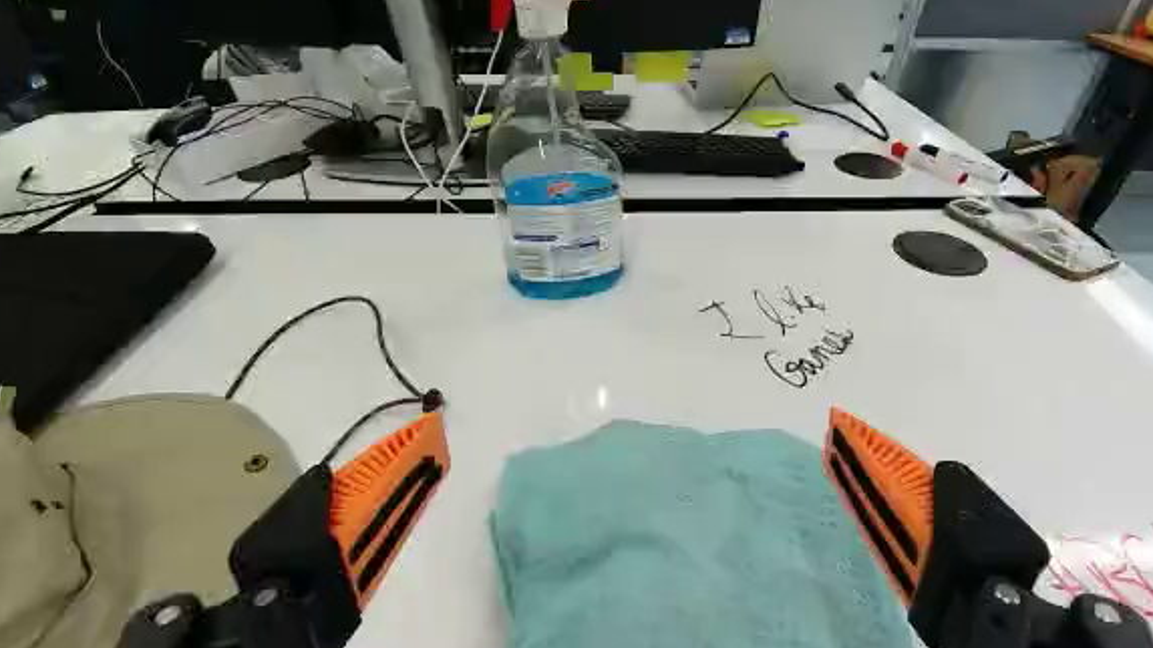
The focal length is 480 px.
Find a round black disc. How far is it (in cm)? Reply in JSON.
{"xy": [930, 250], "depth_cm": 50.5}
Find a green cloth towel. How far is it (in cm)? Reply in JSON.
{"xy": [707, 630], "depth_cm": 20.3}
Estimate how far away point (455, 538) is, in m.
0.261
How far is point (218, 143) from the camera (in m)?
0.573
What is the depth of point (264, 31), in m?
0.523
